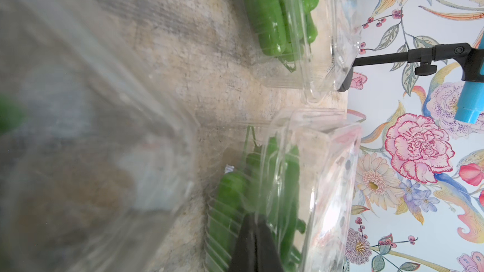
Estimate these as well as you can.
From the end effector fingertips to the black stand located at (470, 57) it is 415 mm.
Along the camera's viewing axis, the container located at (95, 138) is 83 mm out.
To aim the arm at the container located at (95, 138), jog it 72 mm to the left and 44 mm up.
